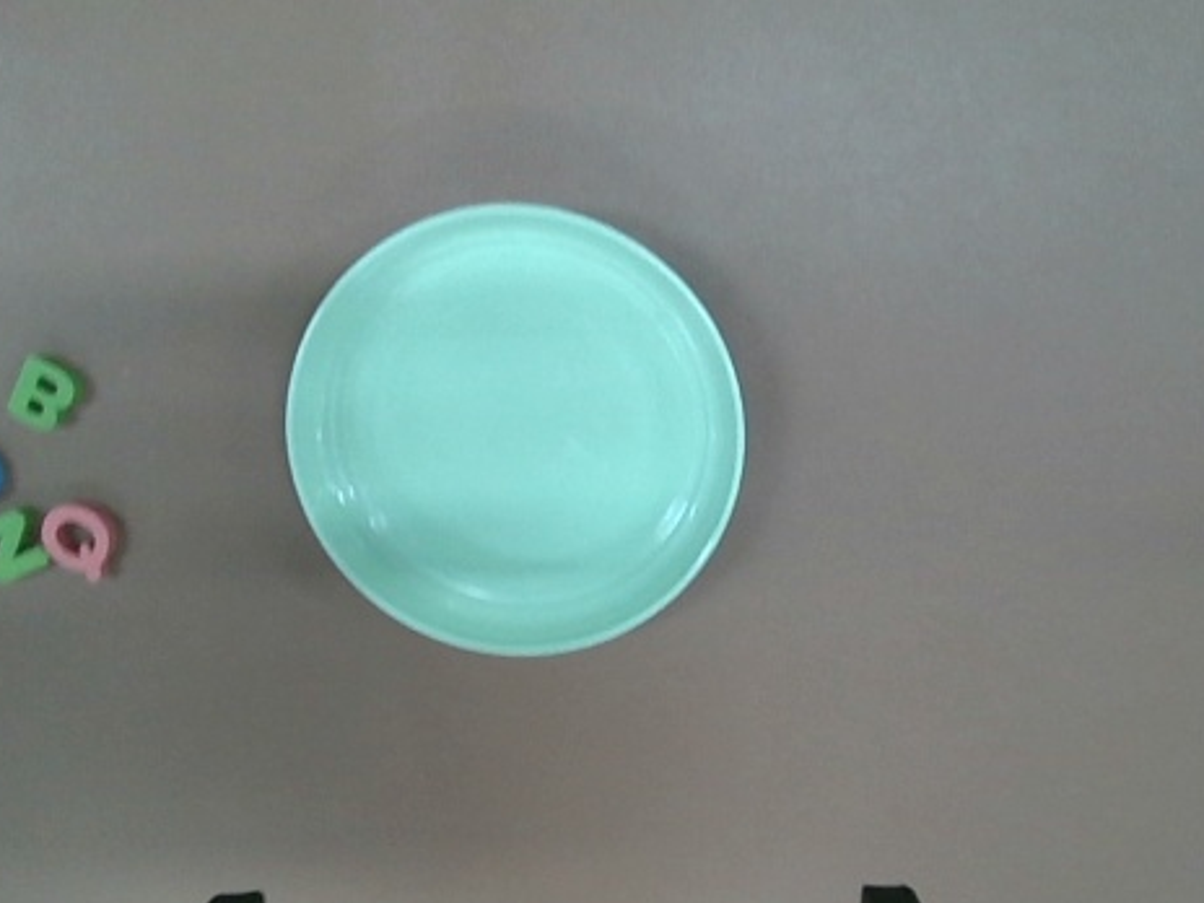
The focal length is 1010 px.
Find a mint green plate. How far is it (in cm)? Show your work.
Position in the image: (517, 432)
Edge pixels: (352, 267), (679, 593)
Size in the image = √((679 − 352)² + (593 − 267)²) = 462 px
Actual size ≈ 19.8 cm
Depth = focal length × actual size / size in the image = 1010 × 19.8 / 462 = 43.3 cm
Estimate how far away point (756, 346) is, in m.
0.45
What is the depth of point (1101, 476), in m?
0.46
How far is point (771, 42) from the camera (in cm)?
40.6
